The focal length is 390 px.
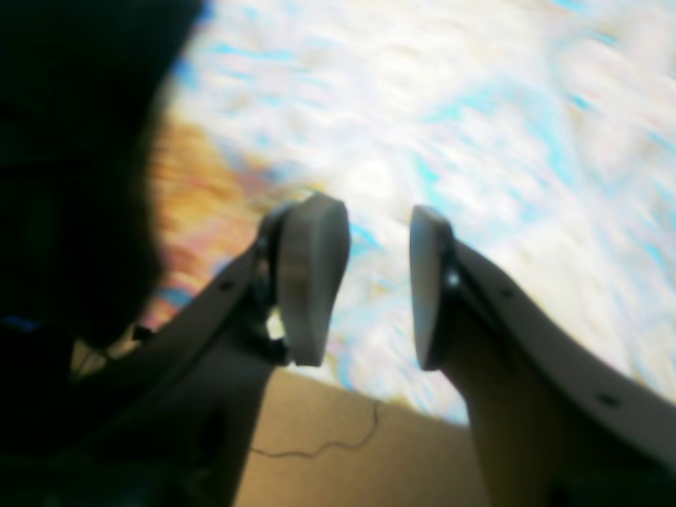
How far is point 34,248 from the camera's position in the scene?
216 mm

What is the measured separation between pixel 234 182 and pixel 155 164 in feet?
0.13

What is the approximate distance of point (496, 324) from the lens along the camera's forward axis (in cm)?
7.1

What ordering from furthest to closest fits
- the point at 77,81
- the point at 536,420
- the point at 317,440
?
the point at 317,440, the point at 77,81, the point at 536,420

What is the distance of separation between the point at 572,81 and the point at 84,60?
253mm

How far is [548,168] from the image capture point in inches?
8.46

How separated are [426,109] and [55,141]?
0.19 m

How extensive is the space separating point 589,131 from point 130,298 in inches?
10.91

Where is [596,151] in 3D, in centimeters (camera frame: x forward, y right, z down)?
(21.3, 14.9, -5.9)

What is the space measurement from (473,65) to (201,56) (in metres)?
0.14

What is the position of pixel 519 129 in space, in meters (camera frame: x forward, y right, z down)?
(0.210, 0.102, -0.069)

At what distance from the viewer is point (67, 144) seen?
0.20 m

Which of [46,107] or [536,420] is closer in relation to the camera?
[536,420]

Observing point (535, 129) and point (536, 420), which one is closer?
point (536, 420)

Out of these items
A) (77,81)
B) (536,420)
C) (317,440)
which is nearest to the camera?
(536,420)

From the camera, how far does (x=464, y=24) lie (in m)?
0.20

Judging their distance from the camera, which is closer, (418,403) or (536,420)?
(536,420)

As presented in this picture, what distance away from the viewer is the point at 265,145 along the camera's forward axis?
20.8cm

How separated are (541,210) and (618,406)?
0.639ft

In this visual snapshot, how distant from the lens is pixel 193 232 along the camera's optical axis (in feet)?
0.72

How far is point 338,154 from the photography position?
0.21m

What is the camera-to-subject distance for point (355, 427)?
1.04 meters

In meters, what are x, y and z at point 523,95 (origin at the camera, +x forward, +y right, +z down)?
(0.205, 0.102, -0.087)
